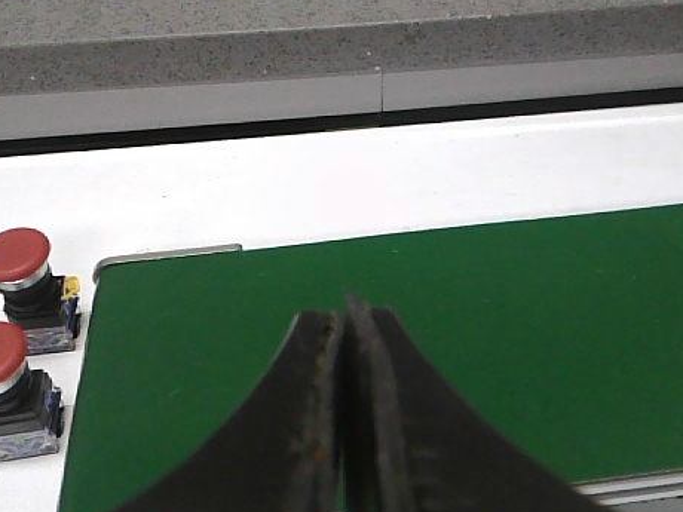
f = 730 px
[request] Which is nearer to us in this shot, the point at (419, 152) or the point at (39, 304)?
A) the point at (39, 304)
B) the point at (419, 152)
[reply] A)
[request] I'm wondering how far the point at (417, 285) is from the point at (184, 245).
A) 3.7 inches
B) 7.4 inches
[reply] B)
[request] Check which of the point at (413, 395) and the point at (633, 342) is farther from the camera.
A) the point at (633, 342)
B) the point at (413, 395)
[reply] A)
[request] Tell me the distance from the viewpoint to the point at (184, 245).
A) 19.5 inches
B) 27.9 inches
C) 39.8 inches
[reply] A)
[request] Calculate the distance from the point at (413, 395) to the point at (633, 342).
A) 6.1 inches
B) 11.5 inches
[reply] B)
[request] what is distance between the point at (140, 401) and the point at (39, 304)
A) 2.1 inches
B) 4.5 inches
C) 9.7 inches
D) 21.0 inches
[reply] B)
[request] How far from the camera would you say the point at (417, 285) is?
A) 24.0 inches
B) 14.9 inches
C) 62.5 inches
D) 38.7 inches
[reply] B)
